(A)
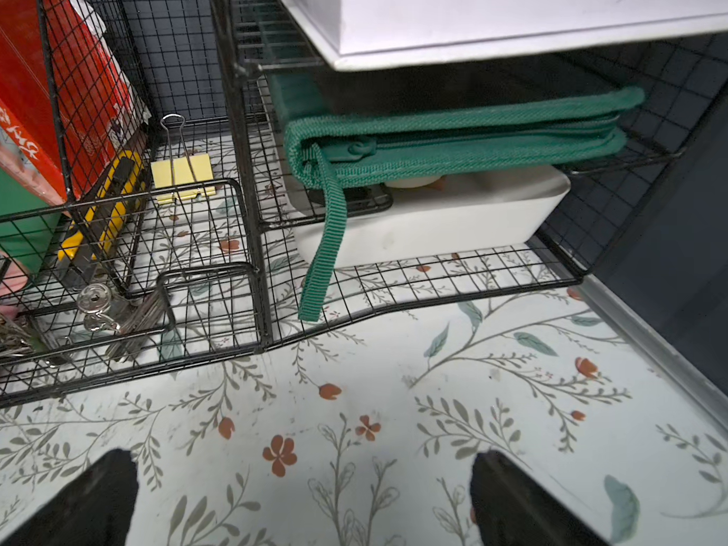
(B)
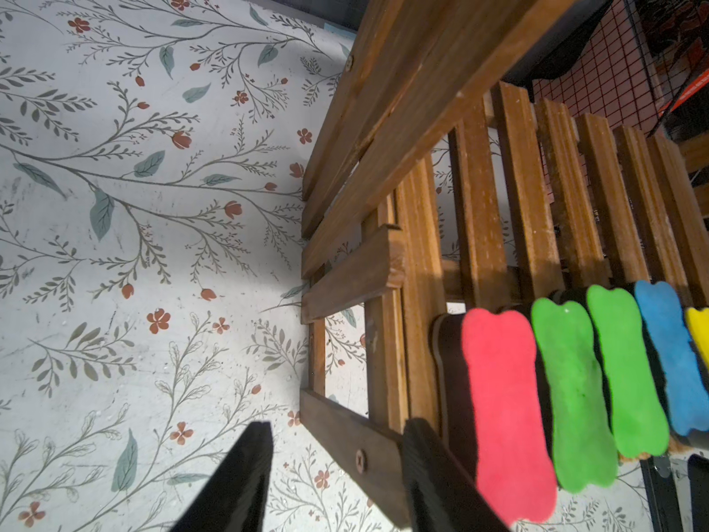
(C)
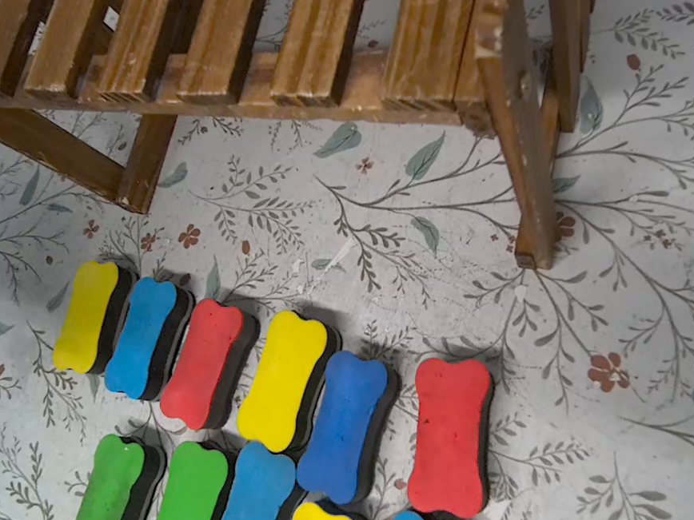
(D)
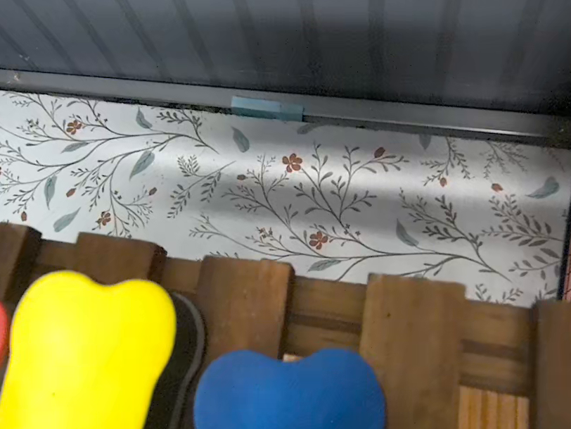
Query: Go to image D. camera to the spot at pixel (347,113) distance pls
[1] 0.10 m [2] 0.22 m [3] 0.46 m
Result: 3
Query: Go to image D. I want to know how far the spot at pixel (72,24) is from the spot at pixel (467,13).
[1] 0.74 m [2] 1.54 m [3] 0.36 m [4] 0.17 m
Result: 3
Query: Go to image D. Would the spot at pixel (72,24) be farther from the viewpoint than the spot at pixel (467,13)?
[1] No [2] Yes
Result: 2
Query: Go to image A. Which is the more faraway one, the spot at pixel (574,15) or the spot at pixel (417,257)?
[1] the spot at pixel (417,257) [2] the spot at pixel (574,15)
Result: 1
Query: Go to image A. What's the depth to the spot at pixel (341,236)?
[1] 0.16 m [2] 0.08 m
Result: 1
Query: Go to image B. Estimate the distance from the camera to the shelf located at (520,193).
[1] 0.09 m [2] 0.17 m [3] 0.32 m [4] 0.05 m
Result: 2
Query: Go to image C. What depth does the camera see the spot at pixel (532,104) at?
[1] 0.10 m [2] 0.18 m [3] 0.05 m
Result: 2
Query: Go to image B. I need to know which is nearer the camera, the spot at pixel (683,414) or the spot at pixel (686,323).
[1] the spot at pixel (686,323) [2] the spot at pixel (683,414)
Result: 2
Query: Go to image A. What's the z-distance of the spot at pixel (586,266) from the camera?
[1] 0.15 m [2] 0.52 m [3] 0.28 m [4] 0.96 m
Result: 3
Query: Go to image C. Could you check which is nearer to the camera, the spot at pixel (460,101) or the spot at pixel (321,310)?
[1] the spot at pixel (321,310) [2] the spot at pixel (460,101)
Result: 2
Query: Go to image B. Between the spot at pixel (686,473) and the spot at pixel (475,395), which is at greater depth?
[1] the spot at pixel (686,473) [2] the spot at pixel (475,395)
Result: 1
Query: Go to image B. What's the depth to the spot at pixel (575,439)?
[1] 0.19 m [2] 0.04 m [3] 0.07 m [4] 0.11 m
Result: 4
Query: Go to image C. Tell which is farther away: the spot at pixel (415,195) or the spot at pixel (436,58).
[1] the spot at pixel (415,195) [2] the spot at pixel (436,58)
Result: 1
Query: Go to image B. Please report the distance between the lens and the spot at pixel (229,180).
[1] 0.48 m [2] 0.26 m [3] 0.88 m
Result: 2
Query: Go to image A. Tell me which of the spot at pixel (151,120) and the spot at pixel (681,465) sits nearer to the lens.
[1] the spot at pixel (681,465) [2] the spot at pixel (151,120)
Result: 1
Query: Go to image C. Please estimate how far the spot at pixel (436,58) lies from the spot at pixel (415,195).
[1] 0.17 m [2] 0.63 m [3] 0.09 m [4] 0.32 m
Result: 1
